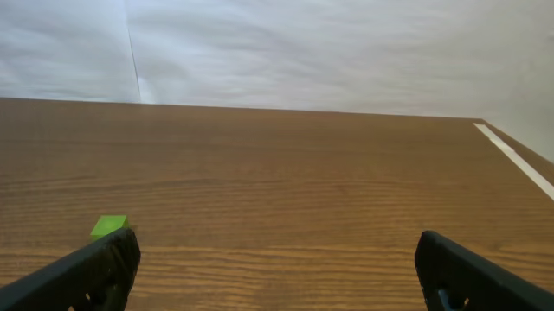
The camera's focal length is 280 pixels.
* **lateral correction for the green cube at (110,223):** left: 0.180 metres
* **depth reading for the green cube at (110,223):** 0.288 metres
